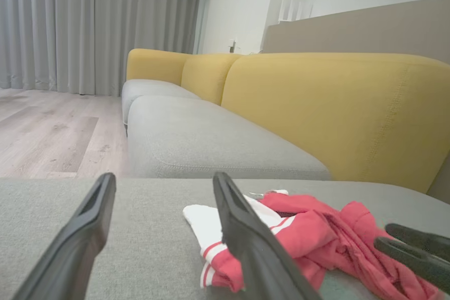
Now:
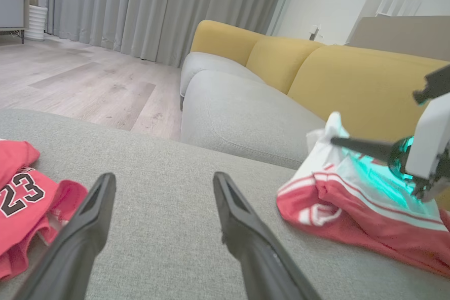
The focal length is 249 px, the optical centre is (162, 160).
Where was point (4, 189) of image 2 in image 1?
out of view
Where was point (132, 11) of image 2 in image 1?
[61, 51]
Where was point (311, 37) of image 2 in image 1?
[231, 49]
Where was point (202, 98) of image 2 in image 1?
[140, 125]
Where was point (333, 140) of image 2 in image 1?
moved
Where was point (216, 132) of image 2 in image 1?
[155, 157]
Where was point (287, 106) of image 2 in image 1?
[219, 117]
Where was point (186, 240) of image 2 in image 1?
[117, 291]
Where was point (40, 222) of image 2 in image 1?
out of view
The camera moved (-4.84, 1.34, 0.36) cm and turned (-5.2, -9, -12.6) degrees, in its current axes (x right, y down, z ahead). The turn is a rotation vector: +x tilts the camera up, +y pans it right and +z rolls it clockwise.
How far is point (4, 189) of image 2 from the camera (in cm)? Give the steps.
Same point in image 1: out of view, so can't triangulate
Estimated depth ≈ 20.4 cm
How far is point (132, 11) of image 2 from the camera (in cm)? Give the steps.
Same point in image 1: (61, 51)
Lens distortion: small
Corrected for the turn = (61, 51) rotated by (5.2, 9, 12.6) degrees = (128, 13)
Disparity in x = 128 - 132 = -4 px, too small to triangulate
Estimated depth ≈ 323.3 cm
